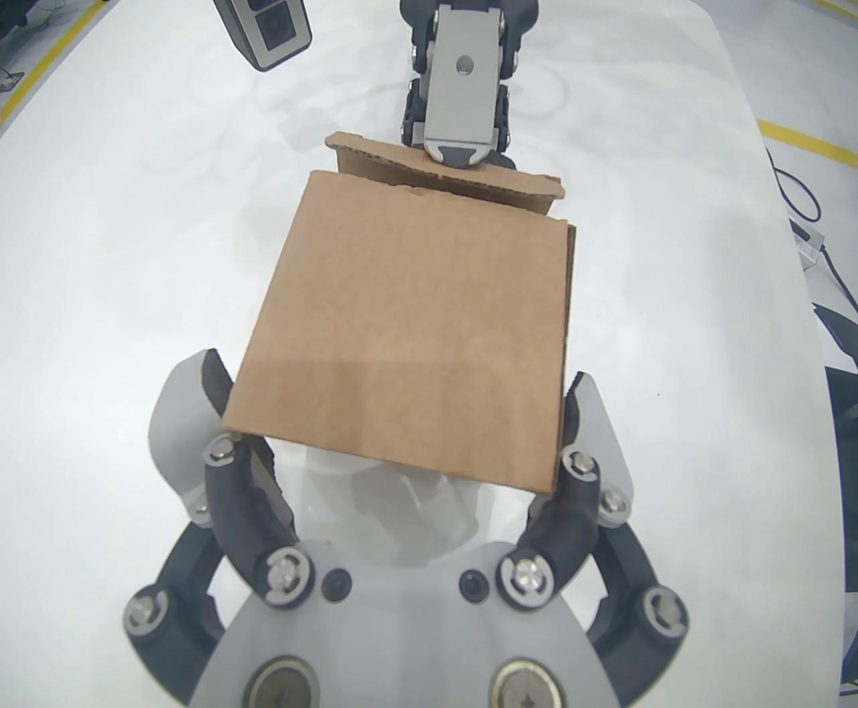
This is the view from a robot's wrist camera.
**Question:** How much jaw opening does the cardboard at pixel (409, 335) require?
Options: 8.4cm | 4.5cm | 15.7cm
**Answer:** 8.4cm

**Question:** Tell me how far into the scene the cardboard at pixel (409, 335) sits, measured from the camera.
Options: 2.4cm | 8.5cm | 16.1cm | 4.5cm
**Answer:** 8.5cm

